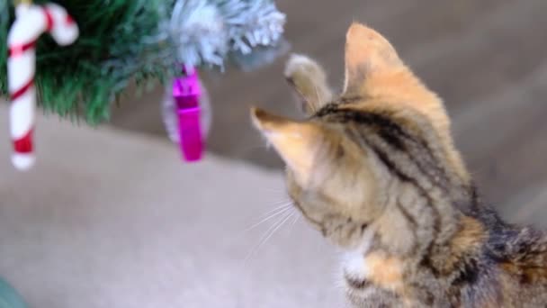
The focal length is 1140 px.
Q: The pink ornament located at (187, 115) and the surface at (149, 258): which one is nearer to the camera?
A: pink ornament located at (187, 115)
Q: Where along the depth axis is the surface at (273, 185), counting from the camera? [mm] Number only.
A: 954
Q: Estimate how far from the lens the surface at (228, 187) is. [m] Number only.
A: 0.948
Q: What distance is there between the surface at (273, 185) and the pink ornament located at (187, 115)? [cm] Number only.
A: 32.4
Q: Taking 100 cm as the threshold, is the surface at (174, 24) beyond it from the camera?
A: no
